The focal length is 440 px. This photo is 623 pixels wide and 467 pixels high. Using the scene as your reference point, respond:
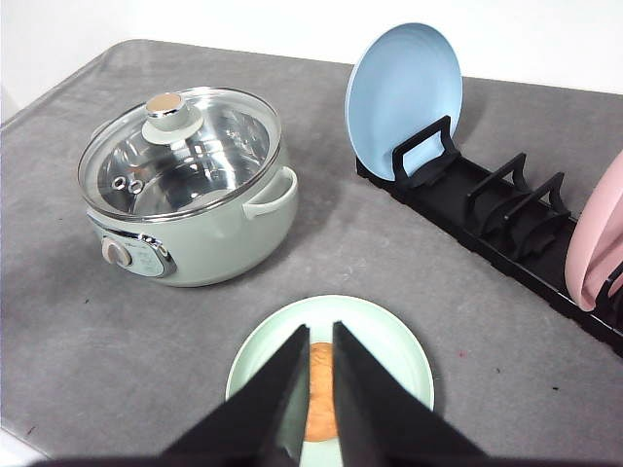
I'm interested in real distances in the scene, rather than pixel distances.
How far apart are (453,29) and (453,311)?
514 mm

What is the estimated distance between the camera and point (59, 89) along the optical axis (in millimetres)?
939

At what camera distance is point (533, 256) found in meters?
0.517

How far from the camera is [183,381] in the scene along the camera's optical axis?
1.544 feet

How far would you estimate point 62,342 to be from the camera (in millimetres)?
519

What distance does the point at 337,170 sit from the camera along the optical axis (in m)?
0.670

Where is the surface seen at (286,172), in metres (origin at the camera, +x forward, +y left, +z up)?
(0.501, 0.038, 0.068)

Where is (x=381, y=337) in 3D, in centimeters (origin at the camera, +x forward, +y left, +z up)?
(46.8, -6.5, -11.2)

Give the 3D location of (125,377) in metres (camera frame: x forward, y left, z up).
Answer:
(0.481, 0.212, -0.159)

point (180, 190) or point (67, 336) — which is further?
point (180, 190)

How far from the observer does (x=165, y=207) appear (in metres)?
0.587

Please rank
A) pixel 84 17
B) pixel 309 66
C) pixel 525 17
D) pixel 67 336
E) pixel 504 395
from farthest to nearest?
pixel 84 17
pixel 309 66
pixel 525 17
pixel 67 336
pixel 504 395

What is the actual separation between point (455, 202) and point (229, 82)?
1.749 ft

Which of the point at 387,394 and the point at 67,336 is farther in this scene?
the point at 67,336

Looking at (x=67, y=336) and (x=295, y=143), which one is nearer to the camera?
(x=67, y=336)

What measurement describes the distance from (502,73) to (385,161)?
33.4cm

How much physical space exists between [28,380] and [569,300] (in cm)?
59.2

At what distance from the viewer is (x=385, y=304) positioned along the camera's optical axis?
1.662 ft

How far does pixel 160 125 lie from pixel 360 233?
27.5 cm

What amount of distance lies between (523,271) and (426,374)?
167mm

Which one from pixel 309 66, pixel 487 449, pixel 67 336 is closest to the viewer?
pixel 487 449

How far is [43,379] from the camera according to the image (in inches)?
19.31

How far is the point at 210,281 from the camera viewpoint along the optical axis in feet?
1.705
